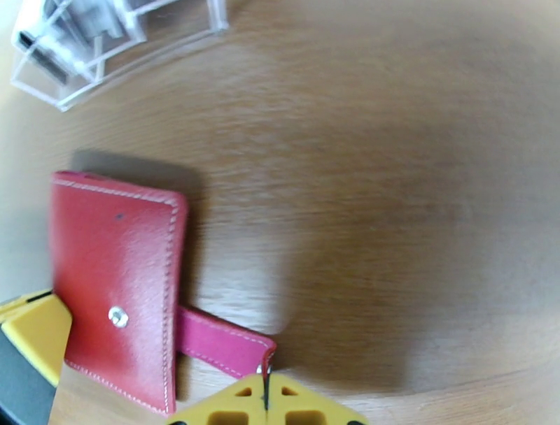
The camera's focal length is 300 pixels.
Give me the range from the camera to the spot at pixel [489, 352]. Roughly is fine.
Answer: 9 centimeters
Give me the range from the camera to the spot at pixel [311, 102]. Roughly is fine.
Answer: 9 centimeters
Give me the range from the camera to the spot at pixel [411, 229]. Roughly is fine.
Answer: 9 centimeters
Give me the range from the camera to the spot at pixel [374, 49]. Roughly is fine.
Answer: 8 centimeters
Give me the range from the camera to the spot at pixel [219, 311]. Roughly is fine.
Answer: 11 centimeters
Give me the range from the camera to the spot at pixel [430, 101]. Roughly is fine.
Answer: 8 centimeters
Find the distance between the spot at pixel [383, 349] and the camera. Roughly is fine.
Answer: 10 centimeters
